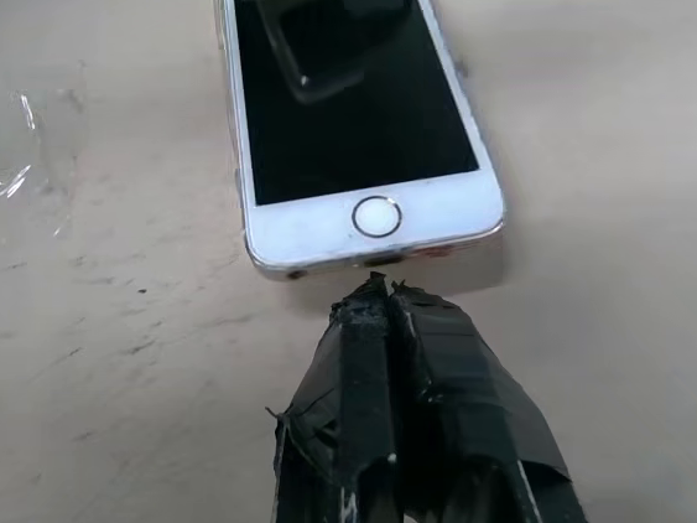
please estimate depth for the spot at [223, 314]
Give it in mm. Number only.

109

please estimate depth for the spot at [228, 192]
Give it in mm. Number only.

119

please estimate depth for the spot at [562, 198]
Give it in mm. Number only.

116

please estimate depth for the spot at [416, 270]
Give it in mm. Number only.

111

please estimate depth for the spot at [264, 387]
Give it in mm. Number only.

104

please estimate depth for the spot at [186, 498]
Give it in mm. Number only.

95

